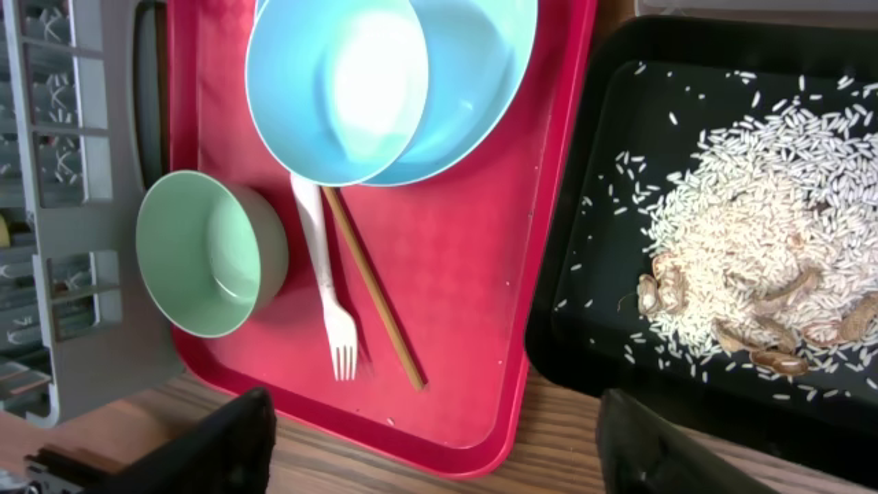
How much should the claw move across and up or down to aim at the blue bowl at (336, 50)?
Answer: 6.6 cm to the left / 6.7 cm up
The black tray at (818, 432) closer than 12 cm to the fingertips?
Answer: No
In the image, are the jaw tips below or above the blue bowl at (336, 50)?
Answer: Below
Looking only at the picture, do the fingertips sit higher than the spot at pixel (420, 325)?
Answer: No
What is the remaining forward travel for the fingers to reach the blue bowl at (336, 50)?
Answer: Roughly 24.8 cm
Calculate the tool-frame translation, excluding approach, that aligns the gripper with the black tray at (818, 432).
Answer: 19.9 cm to the right / 11.3 cm down
